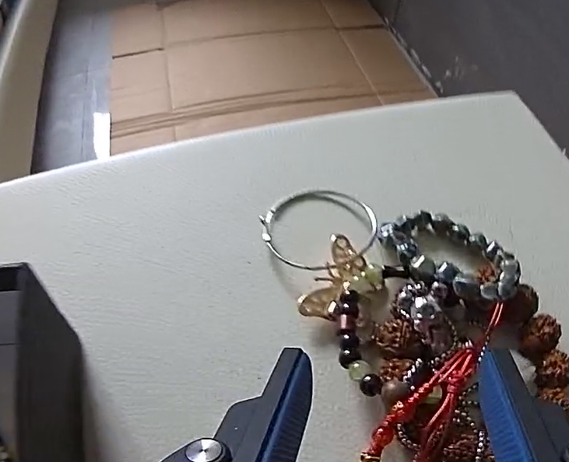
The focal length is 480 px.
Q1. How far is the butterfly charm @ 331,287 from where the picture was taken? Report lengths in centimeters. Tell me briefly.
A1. Roughly 19.7 centimeters from the viewpoint.

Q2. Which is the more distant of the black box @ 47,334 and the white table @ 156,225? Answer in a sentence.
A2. The white table is deeper.

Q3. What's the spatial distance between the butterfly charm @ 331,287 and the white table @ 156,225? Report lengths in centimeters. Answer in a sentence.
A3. My estimate is 8.5 centimeters.

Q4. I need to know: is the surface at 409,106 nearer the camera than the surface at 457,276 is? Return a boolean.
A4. false

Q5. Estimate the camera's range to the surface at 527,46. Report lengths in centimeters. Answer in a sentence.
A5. The surface at 527,46 sits about 67.1 centimeters away.

